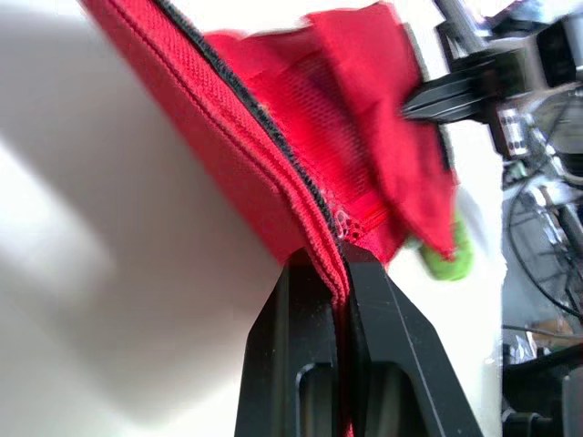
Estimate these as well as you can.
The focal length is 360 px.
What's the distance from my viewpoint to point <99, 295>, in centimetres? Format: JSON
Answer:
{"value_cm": 12.9}
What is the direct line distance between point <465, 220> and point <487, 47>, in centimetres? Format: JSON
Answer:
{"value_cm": 17.1}
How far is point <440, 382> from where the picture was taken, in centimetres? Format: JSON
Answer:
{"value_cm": 5.6}
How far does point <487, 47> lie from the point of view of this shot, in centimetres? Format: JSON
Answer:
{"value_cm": 24.9}
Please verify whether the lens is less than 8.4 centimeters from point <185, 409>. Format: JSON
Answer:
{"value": false}
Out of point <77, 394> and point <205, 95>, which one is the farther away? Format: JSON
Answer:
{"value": "point <77, 394>"}
